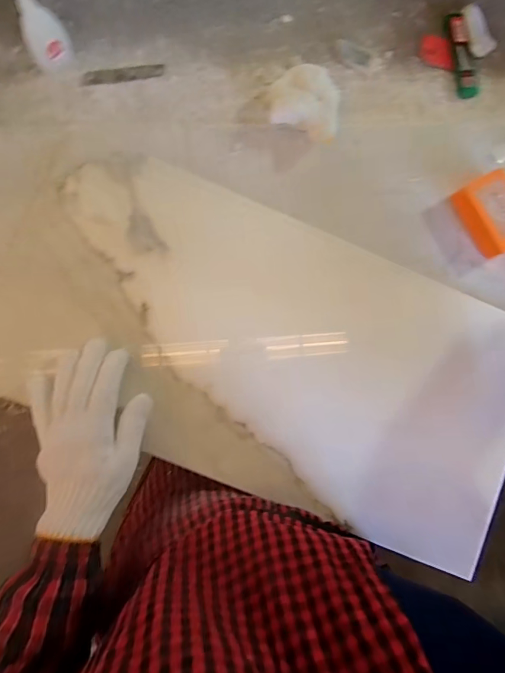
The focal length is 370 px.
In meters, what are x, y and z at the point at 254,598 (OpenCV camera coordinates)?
(0.002, 0.176, 0.256)

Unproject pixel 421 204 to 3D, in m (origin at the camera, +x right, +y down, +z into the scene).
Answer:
(0.209, -0.164, 0.441)

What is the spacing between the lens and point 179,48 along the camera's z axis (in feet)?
1.477

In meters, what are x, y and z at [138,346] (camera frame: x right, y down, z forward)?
(-0.122, 0.010, 0.400)

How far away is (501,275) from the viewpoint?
446 millimetres

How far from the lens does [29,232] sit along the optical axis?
0.408 meters

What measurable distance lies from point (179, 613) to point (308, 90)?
514 millimetres

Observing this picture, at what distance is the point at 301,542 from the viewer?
27.9 cm

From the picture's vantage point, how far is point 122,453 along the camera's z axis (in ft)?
1.196

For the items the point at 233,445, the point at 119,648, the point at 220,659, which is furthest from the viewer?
the point at 233,445

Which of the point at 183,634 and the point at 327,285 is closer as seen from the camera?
the point at 183,634

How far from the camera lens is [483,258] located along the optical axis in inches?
17.26

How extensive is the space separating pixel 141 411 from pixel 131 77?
0.399 metres

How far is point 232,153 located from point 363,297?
23.2cm

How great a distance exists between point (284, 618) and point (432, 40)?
646 millimetres

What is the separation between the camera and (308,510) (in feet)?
1.326

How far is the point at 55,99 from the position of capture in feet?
1.419

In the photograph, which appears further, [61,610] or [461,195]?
[461,195]

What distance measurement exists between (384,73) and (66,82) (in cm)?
39.9

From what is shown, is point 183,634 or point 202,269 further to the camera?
point 202,269

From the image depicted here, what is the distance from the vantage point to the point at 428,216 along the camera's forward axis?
440mm

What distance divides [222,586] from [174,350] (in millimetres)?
226

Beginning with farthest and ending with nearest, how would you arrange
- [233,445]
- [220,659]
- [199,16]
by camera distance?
[199,16]
[233,445]
[220,659]
